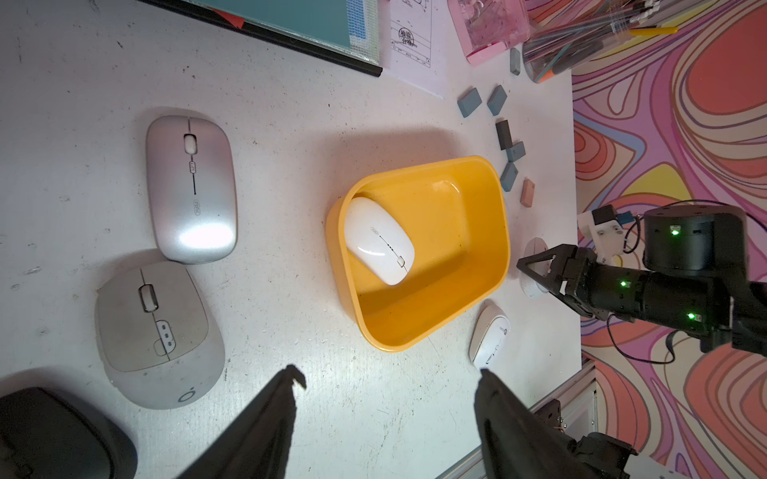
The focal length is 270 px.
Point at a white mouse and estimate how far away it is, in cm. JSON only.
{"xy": [379, 243], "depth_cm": 29.0}
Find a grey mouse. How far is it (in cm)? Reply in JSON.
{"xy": [190, 170], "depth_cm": 20.7}
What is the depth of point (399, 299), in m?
0.337
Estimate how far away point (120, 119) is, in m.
0.202
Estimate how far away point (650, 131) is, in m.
0.607
